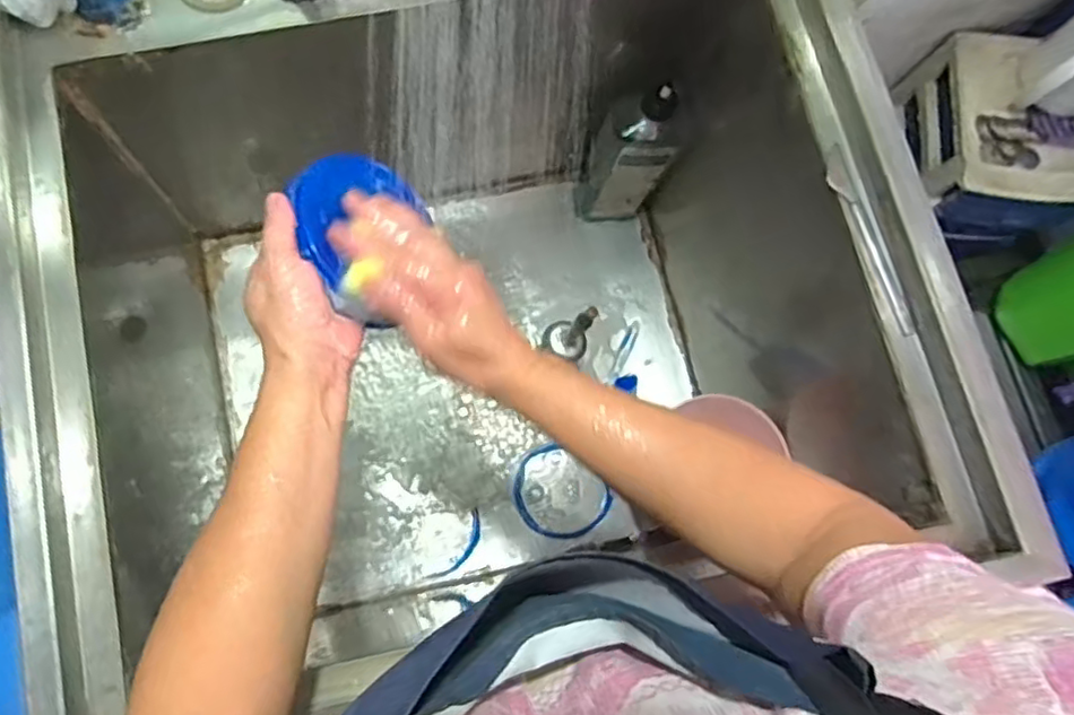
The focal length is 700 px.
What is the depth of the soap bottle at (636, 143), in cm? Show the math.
Opposite edges: (674, 85), (583, 219)
True span ≈ 19.5 cm
Span in the image = √((674 − 583)² + (219 − 85)²) = 162 px
Depth = focal length × true span ÷ span in the image = 700 × 19.5 ÷ 162 = 84.3 cm
